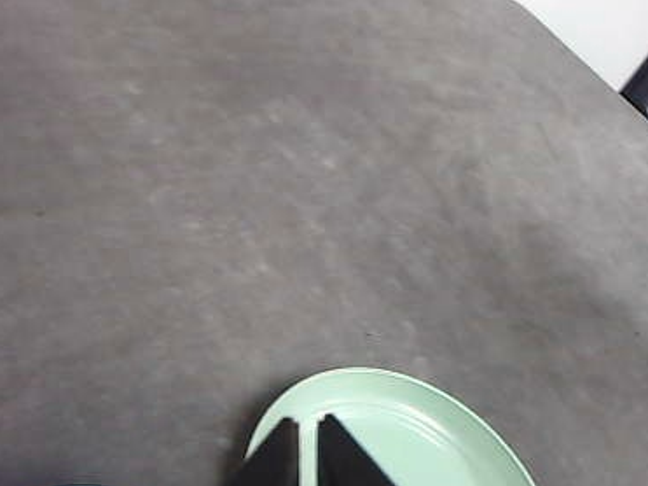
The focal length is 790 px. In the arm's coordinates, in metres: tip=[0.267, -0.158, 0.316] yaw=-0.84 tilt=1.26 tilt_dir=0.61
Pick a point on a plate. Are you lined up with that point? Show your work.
Plate: pixel (446, 458)
Where the gripper would land if lowered straight down: below the image
Gap right in the image ≈ 0.191 m
Gap up in the image ≈ 0.233 m
Image right, in the arm's axes = (cos(yaw), sin(yaw)) = (cos(-0.84), sin(-0.84)) = (0.667, -0.745)
Image up, in the arm's axes = (-sin(yaw), cos(yaw)) = (0.745, 0.667)
Move = gap right · image right + gap up · image up = 0.191 · (0.667, -0.745) + 0.233 · (0.745, 0.667) = (0.301, 0.013) m
Goal = tip + move = (0.267, -0.158) + (0.301, 0.013) = (0.568, -0.145) m
Distance to move = √(0.301² + 0.013²) = 0.301 m
Lined up (within 0.02 m)? 0.301 ≥ 0.02, so no
